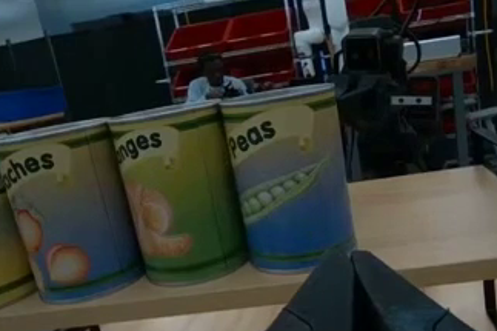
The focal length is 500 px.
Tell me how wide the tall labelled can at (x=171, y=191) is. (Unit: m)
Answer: Approx. 0.059 metres.
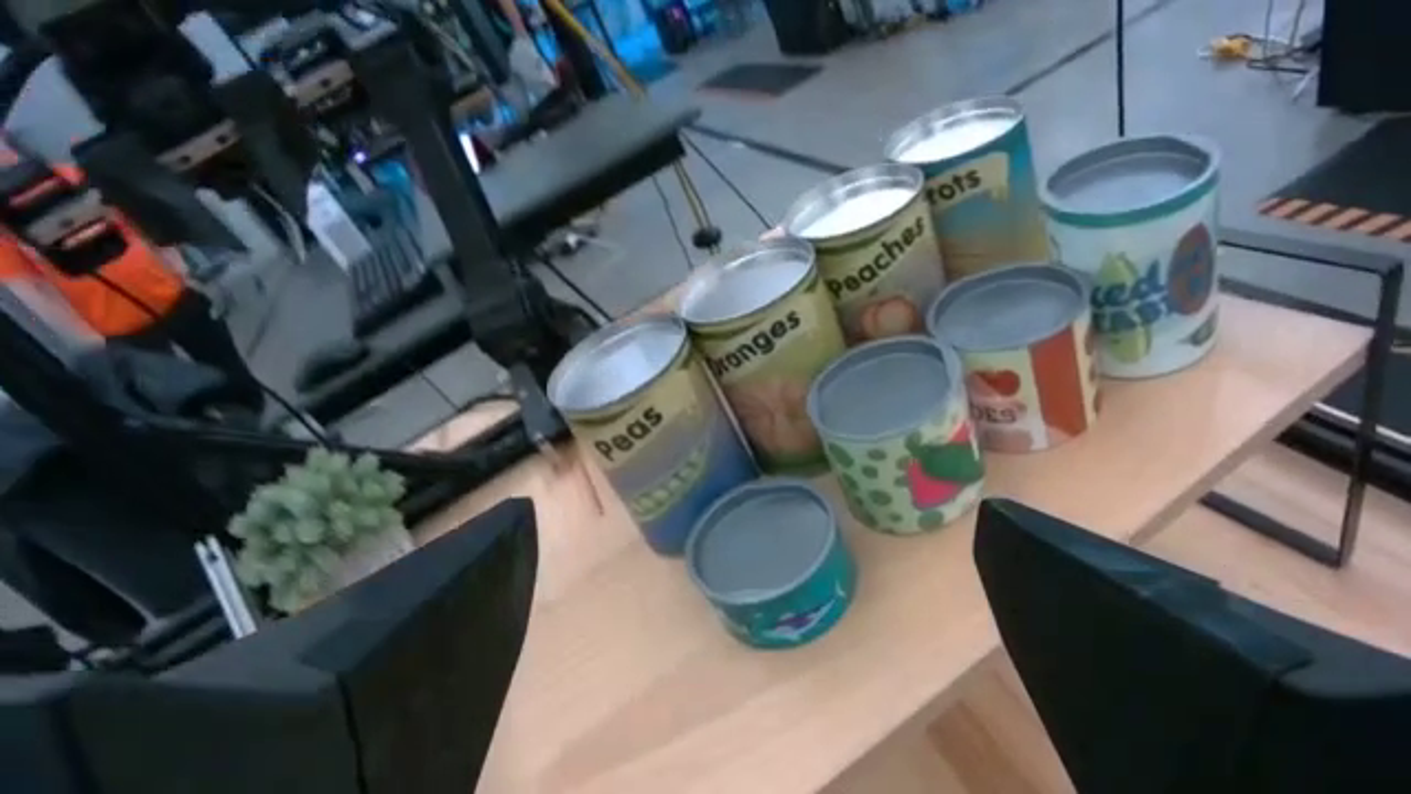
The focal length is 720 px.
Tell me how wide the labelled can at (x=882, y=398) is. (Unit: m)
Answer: Approx. 0.058 metres.
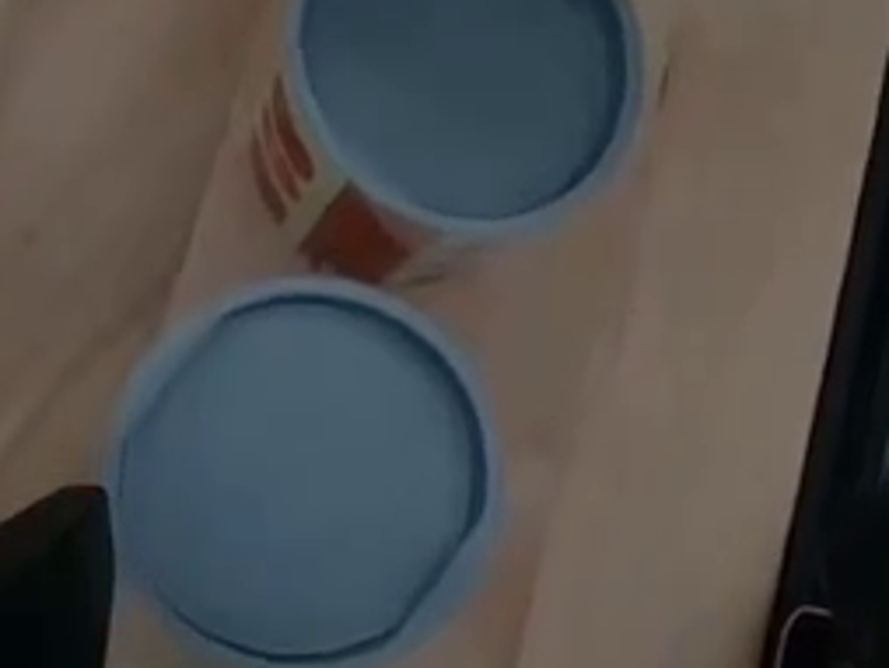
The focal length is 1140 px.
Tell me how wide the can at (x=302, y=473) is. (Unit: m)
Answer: Approx. 0.063 metres.
